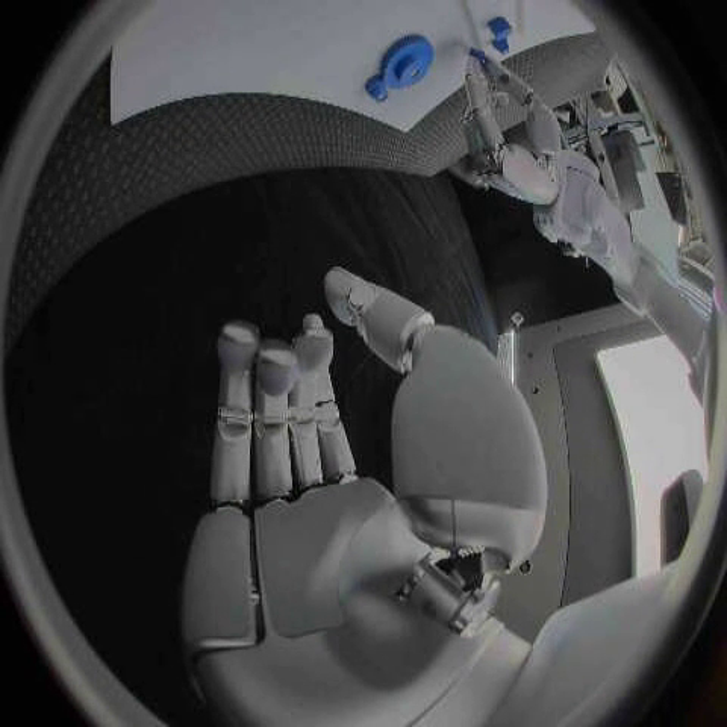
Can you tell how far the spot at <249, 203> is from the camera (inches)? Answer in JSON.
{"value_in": 7.9}
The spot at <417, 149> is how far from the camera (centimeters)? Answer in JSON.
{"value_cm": 36.0}
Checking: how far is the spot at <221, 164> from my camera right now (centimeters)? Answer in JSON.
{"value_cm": 14.3}
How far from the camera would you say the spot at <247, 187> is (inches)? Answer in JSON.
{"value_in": 7.7}
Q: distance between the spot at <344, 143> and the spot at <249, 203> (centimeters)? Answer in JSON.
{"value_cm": 15.8}
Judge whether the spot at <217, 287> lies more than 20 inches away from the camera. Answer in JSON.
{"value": false}
